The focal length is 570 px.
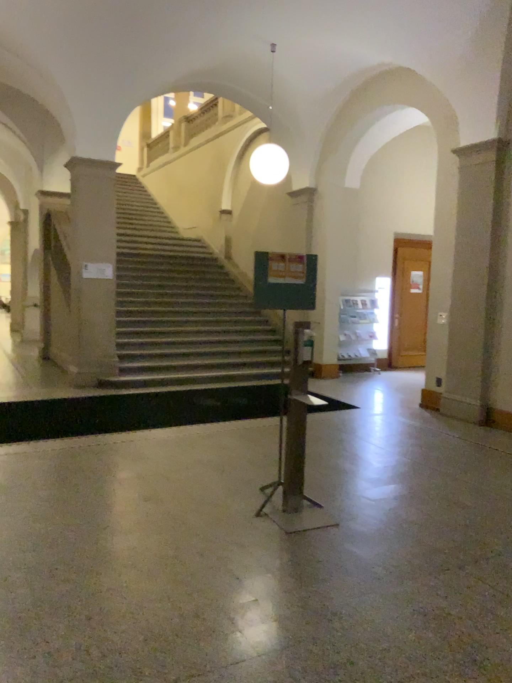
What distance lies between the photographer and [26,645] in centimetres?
245

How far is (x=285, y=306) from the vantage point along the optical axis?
4062 mm

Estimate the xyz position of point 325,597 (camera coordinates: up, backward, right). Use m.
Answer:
(-1.34, -2.89, 0.36)

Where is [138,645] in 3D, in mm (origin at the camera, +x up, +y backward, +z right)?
(-1350, -2467, -504)

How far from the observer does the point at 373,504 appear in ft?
13.5

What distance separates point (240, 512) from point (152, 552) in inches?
31.3

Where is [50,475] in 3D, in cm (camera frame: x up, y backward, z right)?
(-113, -455, -163)

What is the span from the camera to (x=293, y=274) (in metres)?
4.04

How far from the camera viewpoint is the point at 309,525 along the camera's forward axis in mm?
3725

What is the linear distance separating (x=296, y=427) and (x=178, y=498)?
1053mm

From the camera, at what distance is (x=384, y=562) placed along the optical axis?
3.26m

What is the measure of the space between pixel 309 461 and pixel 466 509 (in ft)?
4.53

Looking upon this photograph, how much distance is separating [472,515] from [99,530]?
8.30 feet

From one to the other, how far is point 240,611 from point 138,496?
5.29 ft

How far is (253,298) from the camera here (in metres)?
4.05

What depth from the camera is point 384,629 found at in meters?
2.64

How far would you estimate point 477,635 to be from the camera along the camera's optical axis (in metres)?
2.62
